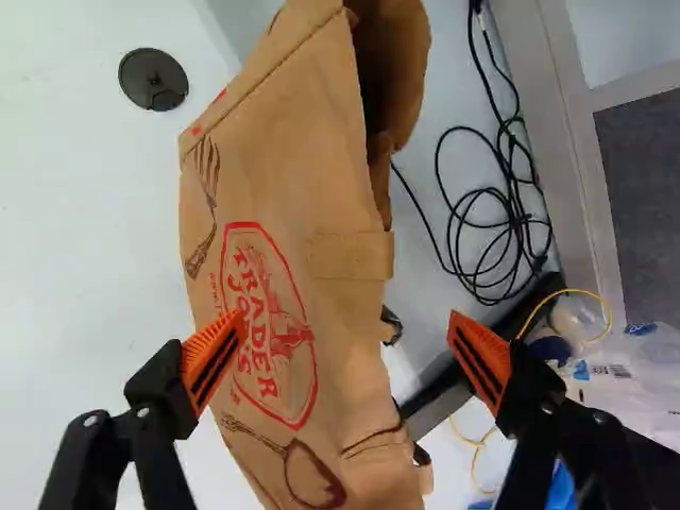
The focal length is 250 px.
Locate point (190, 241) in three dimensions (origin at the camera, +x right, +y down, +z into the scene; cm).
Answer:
(-17.4, -2.6, 27.6)

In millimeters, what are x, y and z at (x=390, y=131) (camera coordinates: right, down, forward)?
(18, -60, 114)

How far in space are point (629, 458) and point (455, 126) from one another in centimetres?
55.5

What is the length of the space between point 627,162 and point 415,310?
492 mm

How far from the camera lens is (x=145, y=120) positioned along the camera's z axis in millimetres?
302

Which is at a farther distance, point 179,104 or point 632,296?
point 632,296

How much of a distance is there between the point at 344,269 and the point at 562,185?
0.707 meters

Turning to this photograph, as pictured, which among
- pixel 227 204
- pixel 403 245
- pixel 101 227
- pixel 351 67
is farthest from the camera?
pixel 403 245

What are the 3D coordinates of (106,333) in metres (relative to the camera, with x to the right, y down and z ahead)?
(-0.303, 0.084, 0.310)

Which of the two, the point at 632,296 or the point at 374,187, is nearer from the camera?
the point at 374,187

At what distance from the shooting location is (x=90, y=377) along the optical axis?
1.011ft

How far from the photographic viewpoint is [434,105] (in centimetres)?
47.8

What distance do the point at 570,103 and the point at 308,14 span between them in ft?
2.106

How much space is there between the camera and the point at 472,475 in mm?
663

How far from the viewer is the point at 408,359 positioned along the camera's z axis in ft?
1.709

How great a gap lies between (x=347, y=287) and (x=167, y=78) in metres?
0.382

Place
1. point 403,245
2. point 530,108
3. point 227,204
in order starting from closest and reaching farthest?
point 227,204, point 403,245, point 530,108

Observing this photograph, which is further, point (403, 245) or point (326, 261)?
point (403, 245)

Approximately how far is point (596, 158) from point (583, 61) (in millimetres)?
184

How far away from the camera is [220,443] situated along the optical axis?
1.252 feet

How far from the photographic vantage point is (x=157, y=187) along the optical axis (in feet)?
1.036

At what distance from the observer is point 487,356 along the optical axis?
5.25 inches

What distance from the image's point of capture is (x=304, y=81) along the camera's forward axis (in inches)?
3.86
